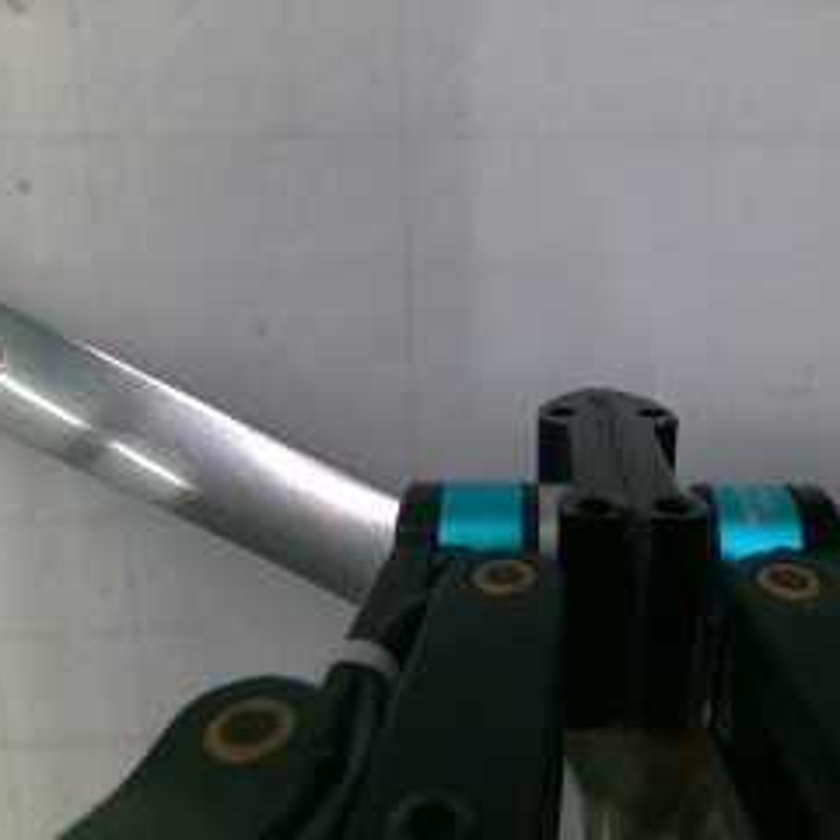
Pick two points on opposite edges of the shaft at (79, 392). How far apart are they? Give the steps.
Physical size: about 1.6 cm
Opposite edges: (50, 454), (98, 353)
Size in the image = sqrt((98 - 50)^2 + (454 - 353)^2) = 112 px
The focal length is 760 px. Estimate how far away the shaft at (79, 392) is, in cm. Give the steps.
Depth = focal length * physical size / size in the image = 760 * 1.6 / 112 = 10.9 cm
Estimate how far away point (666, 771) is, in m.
0.069
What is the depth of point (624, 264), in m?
0.120
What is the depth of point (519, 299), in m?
0.120
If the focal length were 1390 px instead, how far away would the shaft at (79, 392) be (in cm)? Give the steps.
Depth = focal length * physical size / size in the image = 1390 * 1.6 / 112 = 19.9 cm
